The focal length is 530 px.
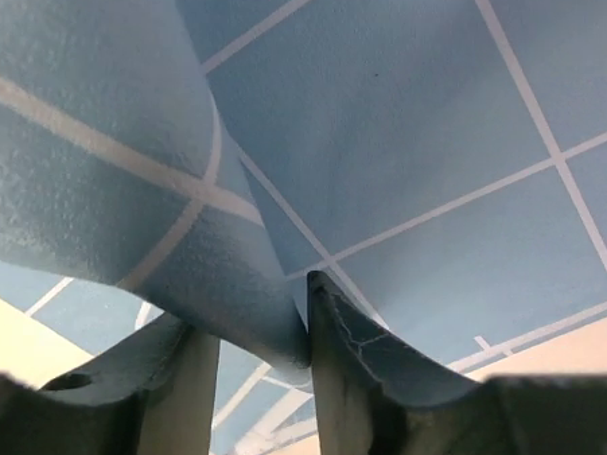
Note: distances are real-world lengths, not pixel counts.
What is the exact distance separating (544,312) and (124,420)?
0.20m

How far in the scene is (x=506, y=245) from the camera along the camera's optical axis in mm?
188

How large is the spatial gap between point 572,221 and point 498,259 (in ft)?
0.09

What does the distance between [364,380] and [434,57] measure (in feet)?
0.34

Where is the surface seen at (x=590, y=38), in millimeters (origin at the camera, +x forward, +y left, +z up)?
(141, -75, 50)

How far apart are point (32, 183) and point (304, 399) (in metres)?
0.21

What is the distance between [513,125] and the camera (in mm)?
159

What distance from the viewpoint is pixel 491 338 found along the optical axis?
21.9 cm

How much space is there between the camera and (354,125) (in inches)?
6.39

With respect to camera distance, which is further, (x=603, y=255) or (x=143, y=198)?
(x=603, y=255)

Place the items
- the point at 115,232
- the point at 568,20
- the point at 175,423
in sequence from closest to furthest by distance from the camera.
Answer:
1. the point at 175,423
2. the point at 115,232
3. the point at 568,20

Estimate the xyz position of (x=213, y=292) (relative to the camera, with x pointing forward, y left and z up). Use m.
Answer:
(0.105, 0.018, -0.013)

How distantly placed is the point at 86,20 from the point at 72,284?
6.78 inches

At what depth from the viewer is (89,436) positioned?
4.3 centimetres

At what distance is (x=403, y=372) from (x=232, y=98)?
0.351 feet

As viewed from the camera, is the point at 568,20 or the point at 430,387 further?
the point at 568,20

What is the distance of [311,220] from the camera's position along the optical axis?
187 mm

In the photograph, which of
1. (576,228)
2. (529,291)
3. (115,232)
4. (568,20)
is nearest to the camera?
(115,232)

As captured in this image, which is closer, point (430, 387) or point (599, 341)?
point (430, 387)

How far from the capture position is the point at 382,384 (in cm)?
7.3

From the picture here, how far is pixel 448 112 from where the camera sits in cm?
15.7

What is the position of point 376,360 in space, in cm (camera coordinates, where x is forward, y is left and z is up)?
(8.6, -1.2, -2.1)

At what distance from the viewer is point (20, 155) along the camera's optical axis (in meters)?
0.07
